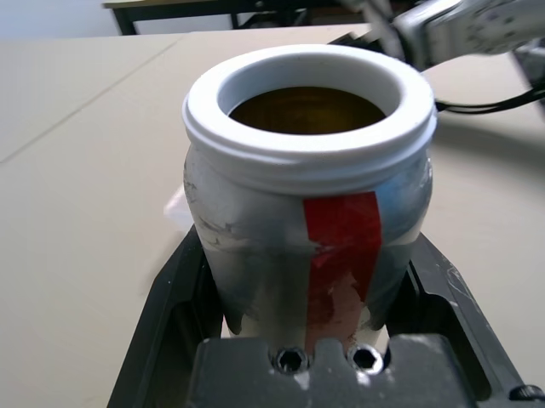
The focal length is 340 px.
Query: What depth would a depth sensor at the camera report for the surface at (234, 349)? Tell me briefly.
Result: 66 millimeters, roughly.
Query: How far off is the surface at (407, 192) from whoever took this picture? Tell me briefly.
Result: 68 millimeters, roughly.
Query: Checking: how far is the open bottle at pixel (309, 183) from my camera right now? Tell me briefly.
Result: 60 millimeters or so.
